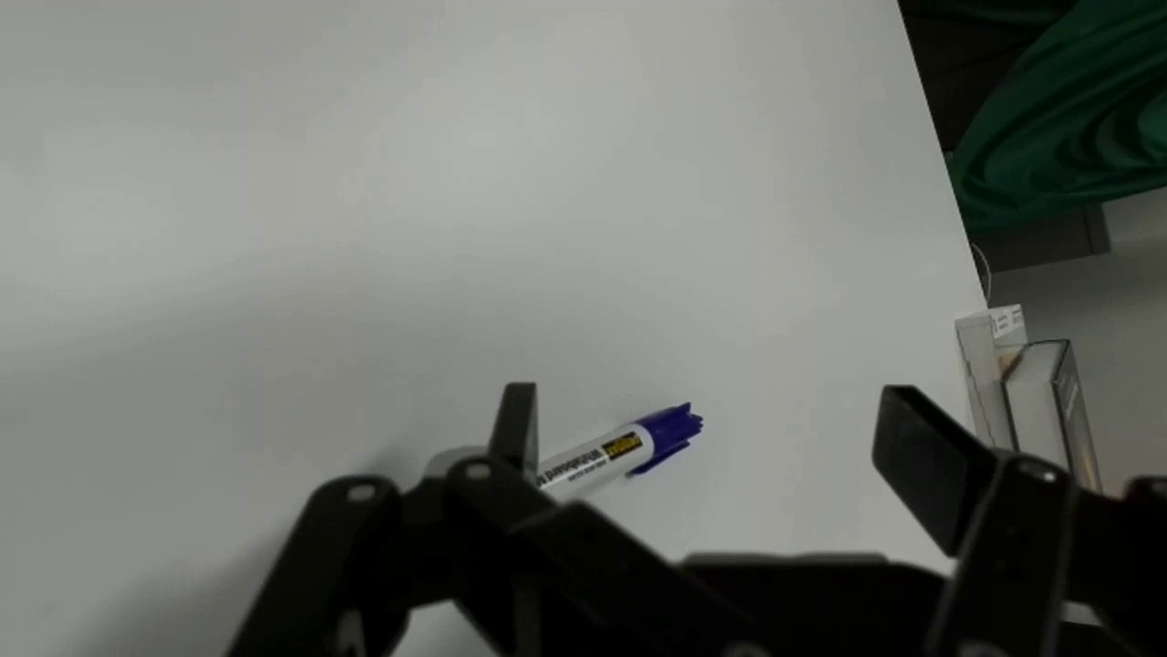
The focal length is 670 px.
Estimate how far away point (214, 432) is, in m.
0.144
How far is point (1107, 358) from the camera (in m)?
2.326
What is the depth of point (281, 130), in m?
0.166
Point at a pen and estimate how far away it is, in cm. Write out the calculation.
Position in the image: (625, 453)
Endpoints: (611, 432), (629, 475)
Size in pixels = sqrt((629 - 611)^2 + (475 - 432)^2) = 47 px
Actual size: about 1.8 cm
Depth = focal length * actual size / size in pixels = 670 * 1.8 / 47 = 25.7 cm
